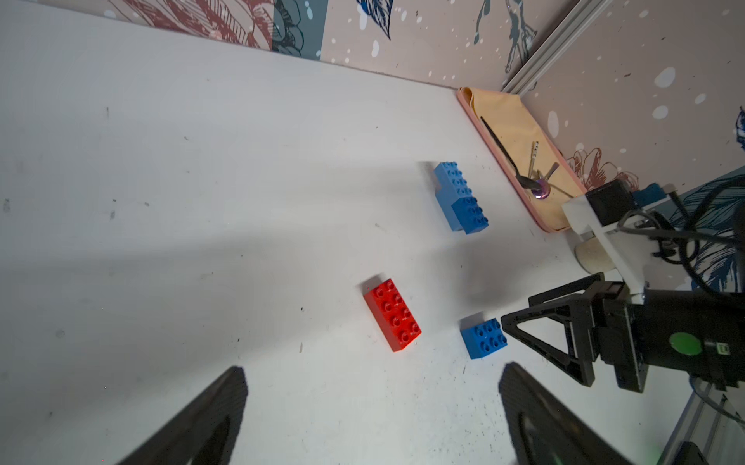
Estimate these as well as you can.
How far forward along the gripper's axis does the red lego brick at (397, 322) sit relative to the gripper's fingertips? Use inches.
Around 5.5 in.
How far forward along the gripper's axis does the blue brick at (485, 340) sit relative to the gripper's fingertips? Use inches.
Around 6.2 in.
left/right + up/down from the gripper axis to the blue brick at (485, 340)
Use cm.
Right 13.5 cm; down 16.3 cm.
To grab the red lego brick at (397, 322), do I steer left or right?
Right.
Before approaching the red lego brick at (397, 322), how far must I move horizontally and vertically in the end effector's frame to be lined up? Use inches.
Right 1.1 in; down 4.6 in.
